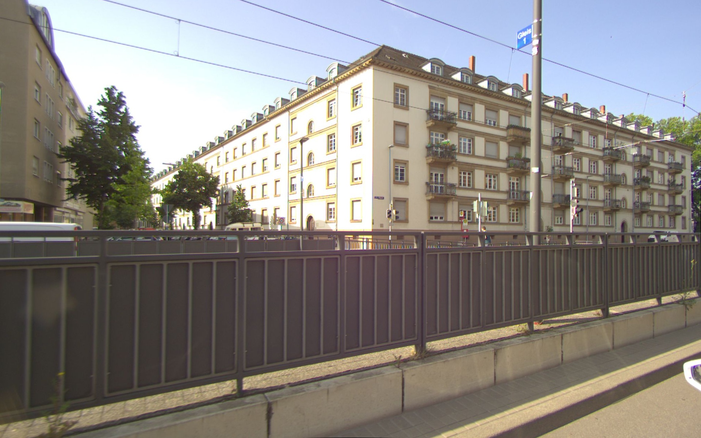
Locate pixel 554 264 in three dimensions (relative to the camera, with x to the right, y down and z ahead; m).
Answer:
(2.11, 0.43, 3.77)

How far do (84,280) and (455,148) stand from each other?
3132cm

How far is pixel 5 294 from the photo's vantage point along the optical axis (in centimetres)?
788

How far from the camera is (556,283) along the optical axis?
383cm

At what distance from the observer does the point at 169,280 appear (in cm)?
981

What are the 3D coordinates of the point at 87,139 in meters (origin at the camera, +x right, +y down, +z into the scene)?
(-23.34, -6.88, 31.56)

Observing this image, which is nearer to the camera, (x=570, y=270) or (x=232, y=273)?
(x=570, y=270)

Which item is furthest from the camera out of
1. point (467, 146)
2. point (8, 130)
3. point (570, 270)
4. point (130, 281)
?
point (467, 146)

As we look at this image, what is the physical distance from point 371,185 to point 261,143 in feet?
75.1

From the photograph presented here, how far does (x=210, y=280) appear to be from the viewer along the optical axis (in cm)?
1012

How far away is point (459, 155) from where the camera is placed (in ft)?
114

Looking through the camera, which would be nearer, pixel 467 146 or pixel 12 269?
pixel 12 269

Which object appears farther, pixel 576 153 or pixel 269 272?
pixel 576 153

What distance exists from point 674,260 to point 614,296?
6.20ft

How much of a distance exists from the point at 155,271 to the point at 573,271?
380 inches

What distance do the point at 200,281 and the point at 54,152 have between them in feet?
100

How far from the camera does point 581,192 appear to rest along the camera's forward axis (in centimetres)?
4480

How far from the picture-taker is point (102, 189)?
32.4 meters

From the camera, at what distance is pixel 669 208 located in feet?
182

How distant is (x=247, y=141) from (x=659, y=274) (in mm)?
50366

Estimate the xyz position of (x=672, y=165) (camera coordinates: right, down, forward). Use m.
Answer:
(49.69, -8.31, 55.91)

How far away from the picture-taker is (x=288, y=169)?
1581 inches

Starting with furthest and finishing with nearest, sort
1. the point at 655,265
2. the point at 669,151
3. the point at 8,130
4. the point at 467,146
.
the point at 669,151, the point at 467,146, the point at 8,130, the point at 655,265
